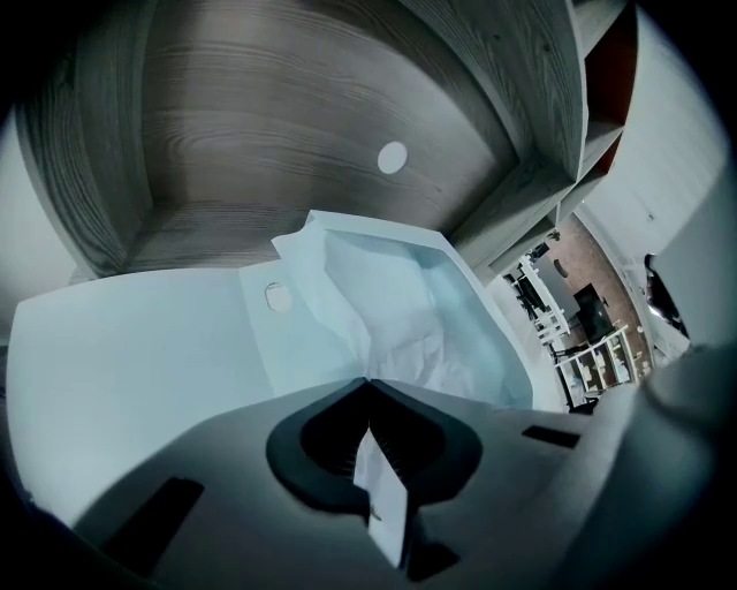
pixel <323, 178> distance to camera	206 mm
Distance (pixel <260, 332>, pixel <435, 145>)	336 mm
pixel <324, 203> depth estimate	242 mm
farther from viewpoint pixel <271, 263> vs pixel <418, 169>	Pixel <418, 169>
